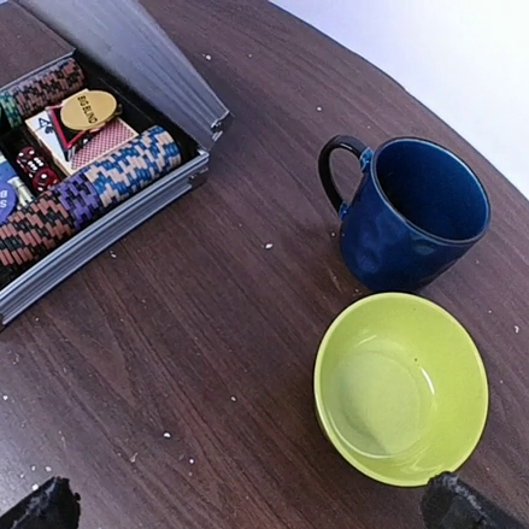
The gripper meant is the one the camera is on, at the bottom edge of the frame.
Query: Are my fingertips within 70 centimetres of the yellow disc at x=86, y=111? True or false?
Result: true
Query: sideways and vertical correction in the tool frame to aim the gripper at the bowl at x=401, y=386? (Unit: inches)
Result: 3.9 right / 2.9 down
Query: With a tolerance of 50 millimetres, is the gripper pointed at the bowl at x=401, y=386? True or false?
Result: false
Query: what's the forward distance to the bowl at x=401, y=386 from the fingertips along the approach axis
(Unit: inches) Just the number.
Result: 5.5
